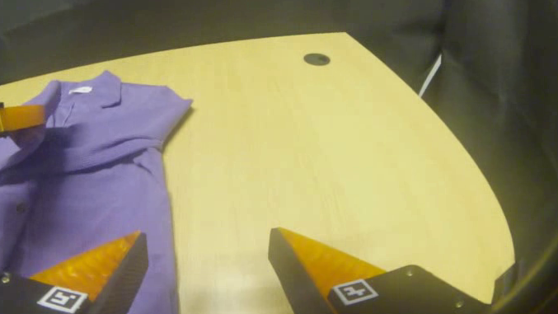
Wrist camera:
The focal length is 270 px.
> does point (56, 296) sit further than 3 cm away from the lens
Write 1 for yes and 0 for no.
1
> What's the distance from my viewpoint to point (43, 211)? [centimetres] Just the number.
23.0
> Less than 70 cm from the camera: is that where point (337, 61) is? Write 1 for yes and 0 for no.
1
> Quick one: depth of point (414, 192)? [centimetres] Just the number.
29.1
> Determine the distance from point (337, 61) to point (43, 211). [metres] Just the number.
0.574
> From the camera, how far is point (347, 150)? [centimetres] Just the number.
33.7
